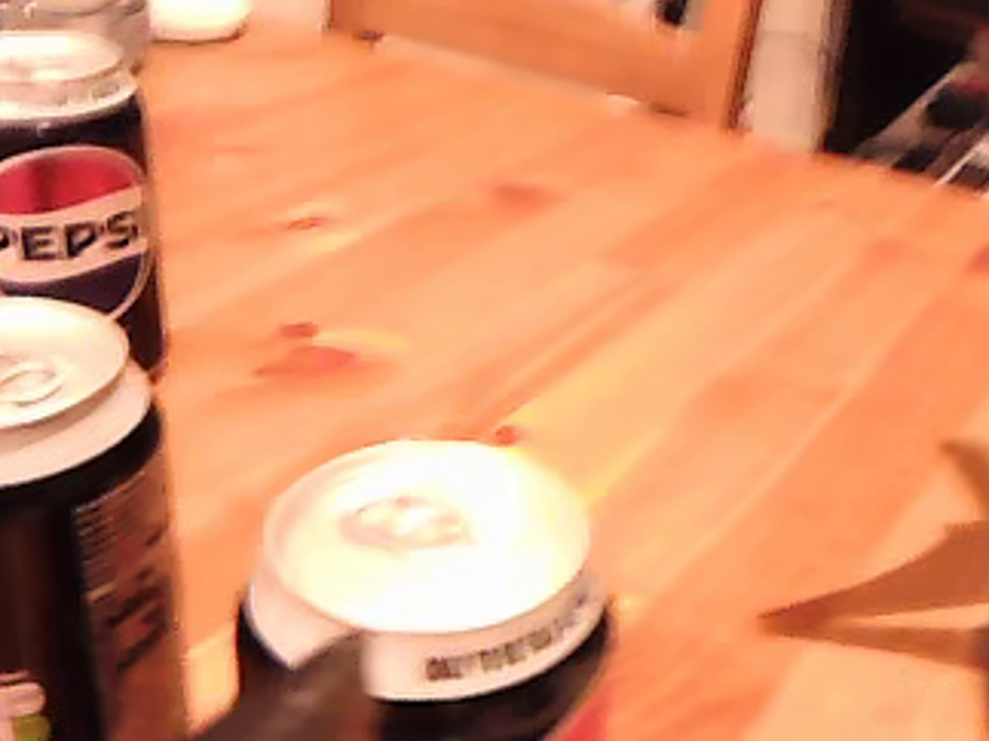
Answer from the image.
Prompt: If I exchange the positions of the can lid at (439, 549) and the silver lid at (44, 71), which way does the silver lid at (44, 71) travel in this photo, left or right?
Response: Right.

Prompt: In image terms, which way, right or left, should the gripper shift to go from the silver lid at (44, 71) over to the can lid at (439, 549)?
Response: Right.

